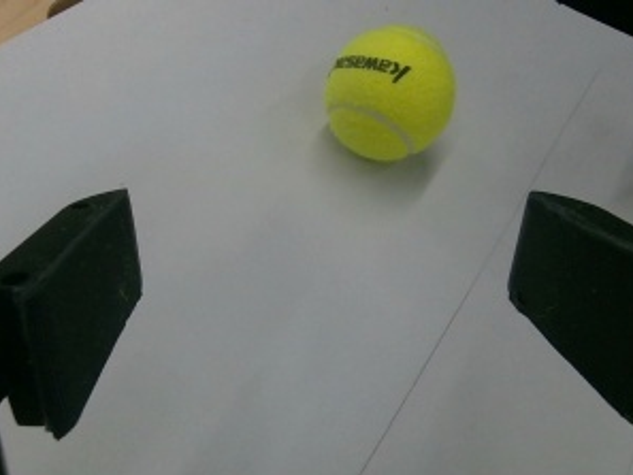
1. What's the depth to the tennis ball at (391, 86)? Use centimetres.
Depth: 21.3cm.
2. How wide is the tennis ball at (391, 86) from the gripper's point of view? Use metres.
0.062m, roughly.
